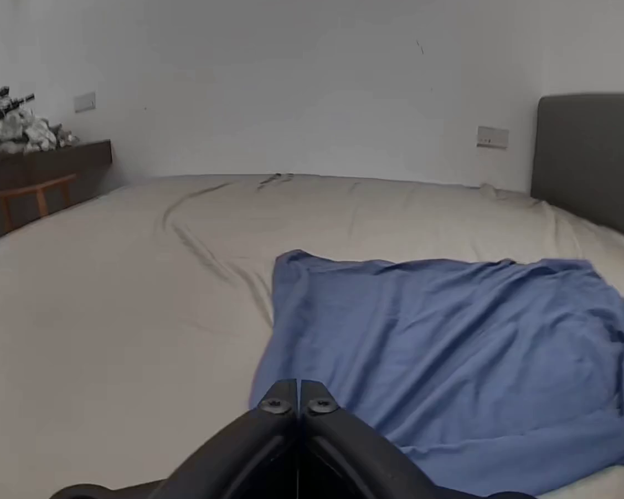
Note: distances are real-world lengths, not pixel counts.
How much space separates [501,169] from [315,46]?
42.46 inches

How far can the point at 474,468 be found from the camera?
0.20 metres

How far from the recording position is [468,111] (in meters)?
1.29

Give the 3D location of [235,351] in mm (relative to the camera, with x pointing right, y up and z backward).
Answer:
(-88, -120, -348)

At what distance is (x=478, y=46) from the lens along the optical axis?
1.16m

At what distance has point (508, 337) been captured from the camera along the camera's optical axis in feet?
1.17

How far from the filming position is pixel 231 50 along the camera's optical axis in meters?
1.26

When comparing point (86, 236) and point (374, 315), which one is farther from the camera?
point (86, 236)

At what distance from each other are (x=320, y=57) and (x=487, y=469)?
1494 mm

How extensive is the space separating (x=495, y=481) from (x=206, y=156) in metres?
1.58

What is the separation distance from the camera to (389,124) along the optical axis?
1351 mm

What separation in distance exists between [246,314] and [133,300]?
0.19m

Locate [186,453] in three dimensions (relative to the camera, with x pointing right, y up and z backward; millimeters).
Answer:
(-105, -174, -218)

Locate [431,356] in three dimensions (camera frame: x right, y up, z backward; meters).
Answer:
(0.135, -0.122, -0.329)

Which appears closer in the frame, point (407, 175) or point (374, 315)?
point (374, 315)

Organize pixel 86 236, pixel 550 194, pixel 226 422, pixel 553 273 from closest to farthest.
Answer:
1. pixel 226 422
2. pixel 553 273
3. pixel 86 236
4. pixel 550 194

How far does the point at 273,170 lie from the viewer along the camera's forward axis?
57.79 inches

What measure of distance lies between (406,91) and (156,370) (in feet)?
4.71

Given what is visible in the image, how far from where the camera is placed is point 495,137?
51.96 inches

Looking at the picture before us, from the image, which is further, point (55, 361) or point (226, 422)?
point (55, 361)

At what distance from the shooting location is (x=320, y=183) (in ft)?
4.29

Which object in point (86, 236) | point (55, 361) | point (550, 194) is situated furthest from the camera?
point (550, 194)

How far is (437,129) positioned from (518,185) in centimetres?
54.2
